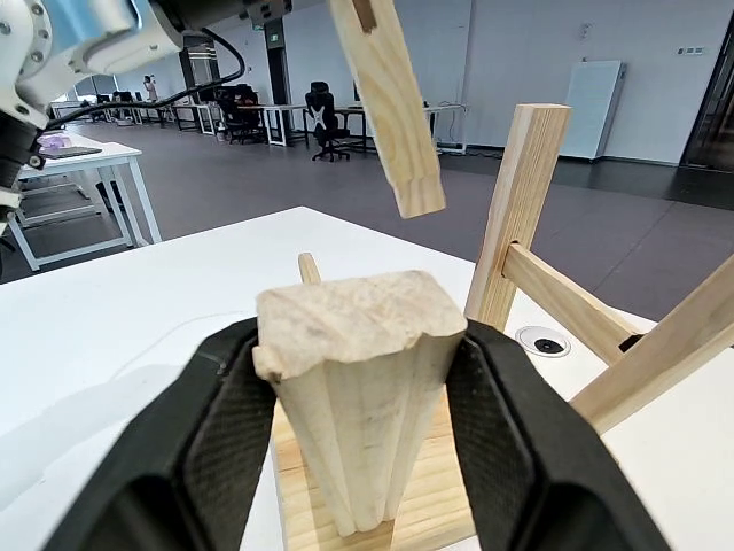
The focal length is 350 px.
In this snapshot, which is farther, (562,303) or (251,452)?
(562,303)

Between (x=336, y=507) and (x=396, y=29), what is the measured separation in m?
0.182

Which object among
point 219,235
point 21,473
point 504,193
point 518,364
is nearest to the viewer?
point 518,364

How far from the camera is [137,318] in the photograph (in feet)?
1.465

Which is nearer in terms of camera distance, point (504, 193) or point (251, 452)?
point (251, 452)

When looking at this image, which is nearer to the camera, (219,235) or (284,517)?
(284,517)

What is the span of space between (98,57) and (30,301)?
433mm

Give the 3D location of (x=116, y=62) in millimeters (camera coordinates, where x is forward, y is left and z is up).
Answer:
(218, 158, 149)

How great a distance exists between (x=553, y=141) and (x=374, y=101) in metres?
0.112

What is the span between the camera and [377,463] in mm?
117

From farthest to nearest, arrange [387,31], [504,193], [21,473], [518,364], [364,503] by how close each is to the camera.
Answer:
[21,473] → [504,193] → [364,503] → [387,31] → [518,364]

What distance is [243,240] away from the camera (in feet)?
2.202

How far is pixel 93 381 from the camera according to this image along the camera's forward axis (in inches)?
13.73

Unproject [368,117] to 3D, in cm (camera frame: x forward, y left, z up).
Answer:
(11.8, -0.1, 6.1)

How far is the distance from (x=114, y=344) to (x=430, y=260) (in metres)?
0.450

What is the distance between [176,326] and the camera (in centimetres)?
42.8

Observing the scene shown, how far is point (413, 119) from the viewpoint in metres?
0.120

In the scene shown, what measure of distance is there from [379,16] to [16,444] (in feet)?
1.325

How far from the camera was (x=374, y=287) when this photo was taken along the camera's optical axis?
89 mm

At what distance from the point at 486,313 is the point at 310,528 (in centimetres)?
16.9

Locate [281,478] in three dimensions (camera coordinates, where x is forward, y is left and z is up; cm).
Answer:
(21.8, 5.2, -11.3)

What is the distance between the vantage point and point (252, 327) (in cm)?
8.7

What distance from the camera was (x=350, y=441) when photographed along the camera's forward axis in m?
0.099
